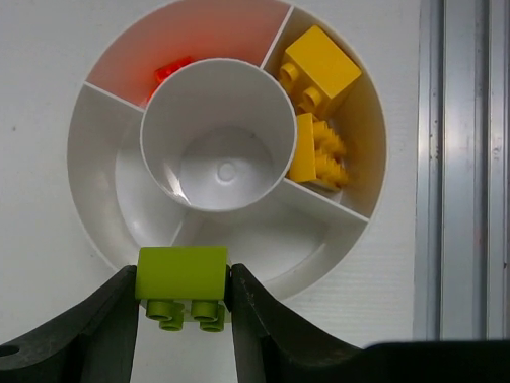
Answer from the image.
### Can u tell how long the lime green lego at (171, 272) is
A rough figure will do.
30 mm

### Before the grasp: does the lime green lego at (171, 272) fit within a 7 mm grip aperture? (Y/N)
N

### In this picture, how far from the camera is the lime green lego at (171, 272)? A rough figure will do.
134 mm

